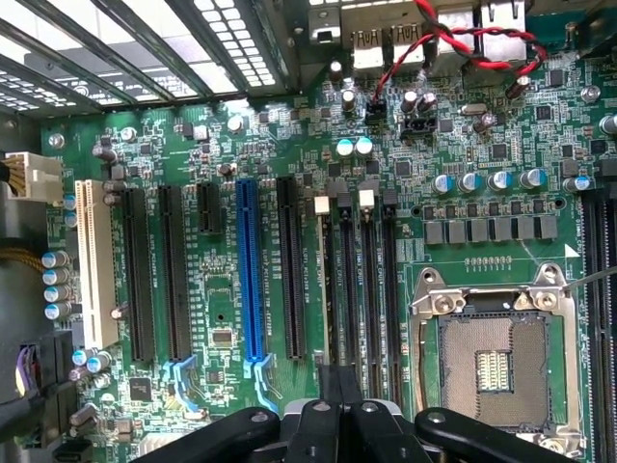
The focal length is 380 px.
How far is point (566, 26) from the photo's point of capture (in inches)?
6.71

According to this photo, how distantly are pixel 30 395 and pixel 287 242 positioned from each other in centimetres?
12.8

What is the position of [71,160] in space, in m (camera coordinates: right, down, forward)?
(-0.129, -0.041, 0.205)

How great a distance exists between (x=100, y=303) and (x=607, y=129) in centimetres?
25.9

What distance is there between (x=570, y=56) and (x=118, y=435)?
300 millimetres

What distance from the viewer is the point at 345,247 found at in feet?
0.618

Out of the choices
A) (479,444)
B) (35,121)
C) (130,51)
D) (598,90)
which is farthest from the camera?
(35,121)

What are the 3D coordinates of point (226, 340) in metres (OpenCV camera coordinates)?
(-0.043, 0.054, 0.198)

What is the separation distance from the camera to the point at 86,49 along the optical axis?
14.1 cm

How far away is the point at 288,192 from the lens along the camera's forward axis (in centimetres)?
18.5

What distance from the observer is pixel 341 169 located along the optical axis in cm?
19.0

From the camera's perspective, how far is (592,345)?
0.177 metres

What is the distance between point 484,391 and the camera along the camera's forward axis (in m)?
0.183

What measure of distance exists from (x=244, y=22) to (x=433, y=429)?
0.438ft

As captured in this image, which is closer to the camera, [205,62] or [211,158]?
[205,62]

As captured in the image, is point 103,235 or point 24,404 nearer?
point 24,404

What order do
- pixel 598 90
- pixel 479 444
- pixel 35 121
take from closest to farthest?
pixel 479 444 → pixel 598 90 → pixel 35 121

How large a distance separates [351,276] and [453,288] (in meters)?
0.050

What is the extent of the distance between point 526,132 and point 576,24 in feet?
0.166

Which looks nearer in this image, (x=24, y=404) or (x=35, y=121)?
(x=24, y=404)

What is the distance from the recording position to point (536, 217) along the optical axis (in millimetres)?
177

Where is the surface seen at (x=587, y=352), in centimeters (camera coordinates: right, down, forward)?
(13.3, 5.5, 17.8)

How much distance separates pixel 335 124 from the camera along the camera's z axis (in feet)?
0.624
